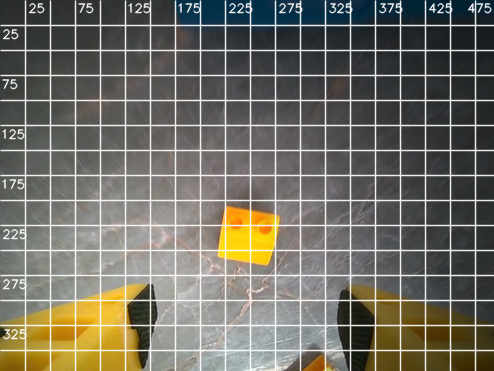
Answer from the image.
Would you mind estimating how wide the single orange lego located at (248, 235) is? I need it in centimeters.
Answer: 3.2 cm.
